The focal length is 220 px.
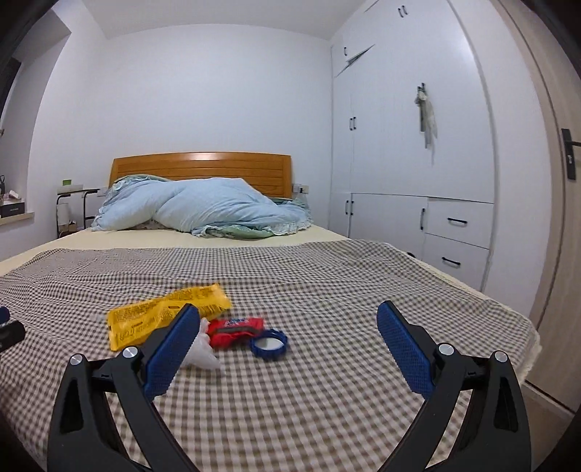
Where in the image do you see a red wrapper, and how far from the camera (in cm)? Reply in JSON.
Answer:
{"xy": [236, 326], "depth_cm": 30.7}

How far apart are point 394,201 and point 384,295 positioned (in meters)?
1.078

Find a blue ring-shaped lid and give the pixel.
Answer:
(269, 344)

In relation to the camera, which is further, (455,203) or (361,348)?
(455,203)

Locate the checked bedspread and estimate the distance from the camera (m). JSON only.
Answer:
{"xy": [327, 291], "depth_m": 0.485}

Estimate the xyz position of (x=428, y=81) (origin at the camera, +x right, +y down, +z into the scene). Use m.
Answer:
(0.803, -0.919, 0.854)

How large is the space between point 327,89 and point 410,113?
1.371 m

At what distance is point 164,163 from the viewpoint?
171.5 cm

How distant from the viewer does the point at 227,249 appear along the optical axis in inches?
31.46

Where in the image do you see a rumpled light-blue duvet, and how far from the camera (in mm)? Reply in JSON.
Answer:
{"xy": [196, 211], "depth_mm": 1101}

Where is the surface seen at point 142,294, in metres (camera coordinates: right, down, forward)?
(-0.314, 0.116, 0.397)

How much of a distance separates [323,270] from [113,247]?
89.5 centimetres

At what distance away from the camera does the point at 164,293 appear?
427mm

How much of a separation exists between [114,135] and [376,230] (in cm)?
259.2

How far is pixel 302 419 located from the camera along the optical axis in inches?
6.70

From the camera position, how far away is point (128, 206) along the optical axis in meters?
1.212

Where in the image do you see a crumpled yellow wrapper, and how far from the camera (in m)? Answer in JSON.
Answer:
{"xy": [163, 315], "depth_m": 0.276}

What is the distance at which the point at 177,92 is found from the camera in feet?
5.490

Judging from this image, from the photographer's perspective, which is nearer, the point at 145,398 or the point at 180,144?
the point at 145,398

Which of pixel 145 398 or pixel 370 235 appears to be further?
pixel 370 235

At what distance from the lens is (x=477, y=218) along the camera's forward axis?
749mm

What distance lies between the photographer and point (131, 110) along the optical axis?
1560mm
